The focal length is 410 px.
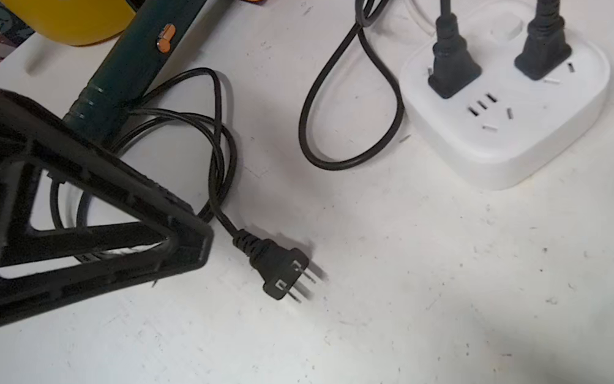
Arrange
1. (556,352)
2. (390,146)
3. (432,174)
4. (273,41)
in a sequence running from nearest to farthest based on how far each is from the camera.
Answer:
(556,352)
(432,174)
(390,146)
(273,41)

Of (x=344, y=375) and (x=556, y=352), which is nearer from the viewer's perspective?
(x=556, y=352)

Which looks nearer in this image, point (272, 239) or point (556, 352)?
point (556, 352)

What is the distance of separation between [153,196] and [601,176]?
21.3 centimetres

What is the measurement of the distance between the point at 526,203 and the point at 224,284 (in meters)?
0.181

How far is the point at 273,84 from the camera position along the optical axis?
0.328 m

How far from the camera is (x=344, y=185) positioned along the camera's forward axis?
260mm

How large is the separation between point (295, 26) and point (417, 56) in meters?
0.136

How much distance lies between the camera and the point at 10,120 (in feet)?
0.421

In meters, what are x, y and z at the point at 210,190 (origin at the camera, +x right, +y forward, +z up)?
(-0.058, 0.286, 0.001)

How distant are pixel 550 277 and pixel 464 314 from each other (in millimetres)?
46

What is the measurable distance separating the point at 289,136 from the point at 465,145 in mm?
131

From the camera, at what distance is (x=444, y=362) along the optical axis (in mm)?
188

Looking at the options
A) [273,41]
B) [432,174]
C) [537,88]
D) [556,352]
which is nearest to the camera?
[556,352]

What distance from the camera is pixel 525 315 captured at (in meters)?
0.182

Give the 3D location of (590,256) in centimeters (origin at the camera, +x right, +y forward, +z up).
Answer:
(14.1, 18.0, -3.0)

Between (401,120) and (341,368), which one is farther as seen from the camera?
(401,120)

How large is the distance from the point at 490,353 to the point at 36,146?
188 millimetres

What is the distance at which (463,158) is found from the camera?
0.208 m

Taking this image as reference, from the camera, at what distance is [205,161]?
0.317m

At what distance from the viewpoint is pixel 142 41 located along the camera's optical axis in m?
0.352

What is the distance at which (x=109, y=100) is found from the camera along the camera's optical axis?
13.59 inches

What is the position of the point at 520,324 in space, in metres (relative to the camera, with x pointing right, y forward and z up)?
(0.103, 0.181, -0.060)
